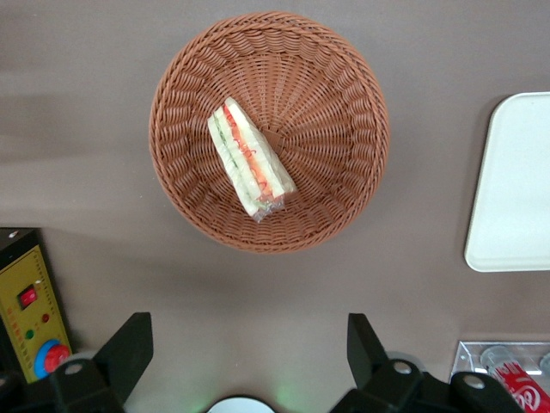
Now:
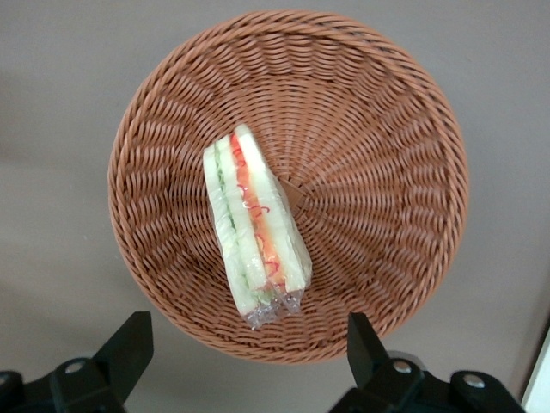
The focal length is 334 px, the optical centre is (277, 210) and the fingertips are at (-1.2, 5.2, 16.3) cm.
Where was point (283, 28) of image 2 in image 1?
[241, 29]
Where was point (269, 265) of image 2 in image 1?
[261, 184]
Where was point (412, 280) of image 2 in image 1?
[363, 181]
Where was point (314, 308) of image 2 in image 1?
[305, 213]
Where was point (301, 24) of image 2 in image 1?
[252, 23]
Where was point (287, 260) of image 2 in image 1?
[270, 179]
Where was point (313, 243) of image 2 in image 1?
[294, 169]
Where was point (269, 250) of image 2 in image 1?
[259, 176]
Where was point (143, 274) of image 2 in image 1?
[187, 210]
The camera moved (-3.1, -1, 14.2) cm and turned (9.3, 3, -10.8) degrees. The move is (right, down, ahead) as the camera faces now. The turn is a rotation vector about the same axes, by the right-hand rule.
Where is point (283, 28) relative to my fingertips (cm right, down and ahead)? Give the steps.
In image 1: (241, 29)
Lens distortion: small
Corrected for the turn = (241, 29) rotated by (-9.3, -3, 10.8) degrees = (254, 88)
Shift in y = 88 - 28 = 60 px
Pixels from centre = 88 - 210 = -122 px
Depth = (focal length * move down - pixels from centre * move ahead) / shift = (334 * (-1) - (-122) * 14.2) / 60 = (-334 - (-1732.4)) / 60 = 1398.4 / 60 = 23.3 cm
Right of the camera = (x - centre x) * depth / focal length = (283 - 277) * 23.3 / 334 = 0.4 cm
Down from the camera = (y - centre y) * depth / focal length = (28 - 210) * 23.3 / 334 = -12.7 cm
Offset = (right, down, depth) - fingertips = (0.4, -12.7, 23.3) - (-1.2, 5.2, 16.3) = (1.6, -17.9, 7.0) cm
Between the fingers? no
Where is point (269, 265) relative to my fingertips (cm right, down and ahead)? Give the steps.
In image 1: (261, 184)
Lens distortion: small
Corrected for the turn = (261, 184) rotated by (-9.3, -3, 10.8) degrees = (244, 234)
Shift in y = 234 - 265 = -31 px
Pixels from centre = 234 - 210 = 24 px
Depth = (focal length * move down - pixels from centre * move ahead) / shift = (334 * (-1) - 24 * 14.2) / (-31) = (-334 - 340.8) / (-31) = -674.8 / (-31) = 21.8 cm
Right of the camera = (x - centre x) * depth / focal length = (269 - 277) * 21.8 / 334 = -0.5 cm
Down from the camera = (y - centre y) * depth / focal length = (265 - 210) * 21.8 / 334 = 3.6 cm
Offset = (right, down, depth) - fingertips = (-0.5, 3.6, 21.8) - (-1.2, 5.2, 16.3) = (0.7, -1.6, 5.5) cm
Between the fingers? no
